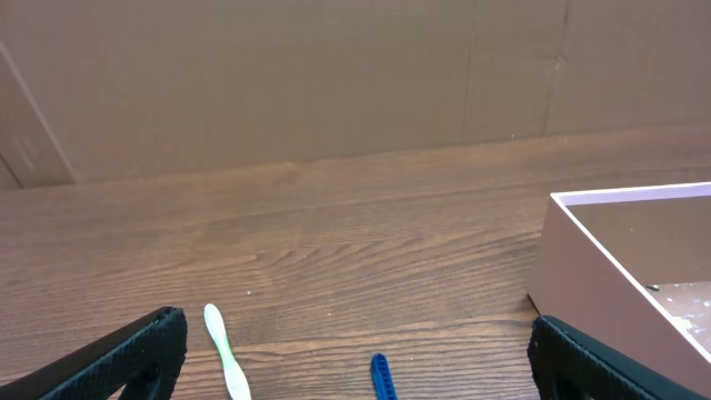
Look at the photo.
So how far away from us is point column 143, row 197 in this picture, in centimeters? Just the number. 54.3
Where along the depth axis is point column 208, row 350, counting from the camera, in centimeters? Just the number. 29.3
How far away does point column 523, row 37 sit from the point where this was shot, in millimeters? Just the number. 541
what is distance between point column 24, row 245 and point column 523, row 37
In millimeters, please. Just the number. 743
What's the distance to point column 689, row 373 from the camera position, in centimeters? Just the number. 15.8
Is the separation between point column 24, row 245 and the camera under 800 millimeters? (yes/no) Yes.
